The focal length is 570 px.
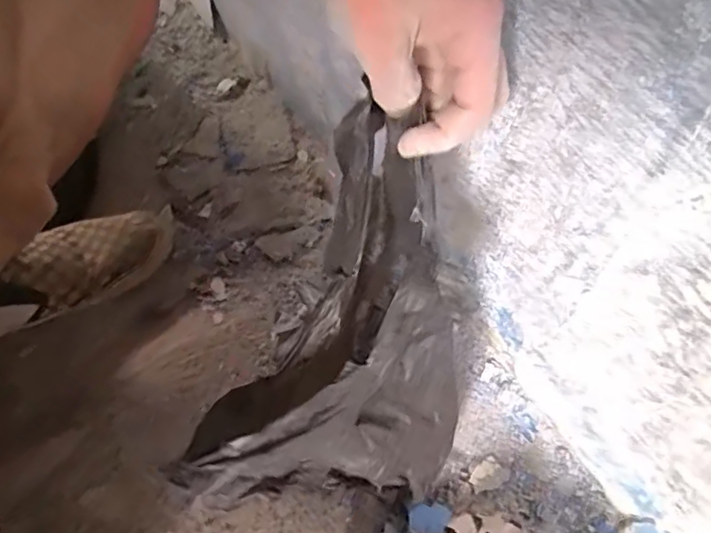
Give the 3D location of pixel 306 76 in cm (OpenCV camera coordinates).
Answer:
(-5.0, -19.5, 59.0)

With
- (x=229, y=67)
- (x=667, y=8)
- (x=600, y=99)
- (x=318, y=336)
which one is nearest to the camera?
(x=667, y=8)

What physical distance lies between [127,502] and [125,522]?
15 mm

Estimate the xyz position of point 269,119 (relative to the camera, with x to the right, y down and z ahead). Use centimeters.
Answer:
(-10.1, -17.2, 67.4)

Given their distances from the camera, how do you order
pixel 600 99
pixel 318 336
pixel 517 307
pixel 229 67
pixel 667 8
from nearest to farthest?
pixel 667 8
pixel 600 99
pixel 318 336
pixel 517 307
pixel 229 67

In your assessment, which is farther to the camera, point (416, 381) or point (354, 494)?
point (354, 494)

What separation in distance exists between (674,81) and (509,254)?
0.191 metres

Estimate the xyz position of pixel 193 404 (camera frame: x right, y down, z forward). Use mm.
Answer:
(-141, 120, 503)

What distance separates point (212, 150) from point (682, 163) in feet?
1.746

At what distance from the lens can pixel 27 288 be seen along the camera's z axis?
1.721ft

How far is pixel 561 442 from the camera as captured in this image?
472 millimetres

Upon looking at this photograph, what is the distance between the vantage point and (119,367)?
527mm

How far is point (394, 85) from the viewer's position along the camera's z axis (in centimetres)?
25.3

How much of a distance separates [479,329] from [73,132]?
34.9 centimetres

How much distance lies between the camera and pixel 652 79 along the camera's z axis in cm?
23.6

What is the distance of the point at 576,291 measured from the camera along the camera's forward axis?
0.352 metres

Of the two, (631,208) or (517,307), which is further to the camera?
(517,307)

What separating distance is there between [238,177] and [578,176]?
1.396ft

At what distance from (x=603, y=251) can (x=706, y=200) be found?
76 millimetres

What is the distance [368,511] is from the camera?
1.483 feet

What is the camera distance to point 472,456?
467mm

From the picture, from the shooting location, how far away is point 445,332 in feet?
1.136

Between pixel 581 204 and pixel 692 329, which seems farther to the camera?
pixel 581 204
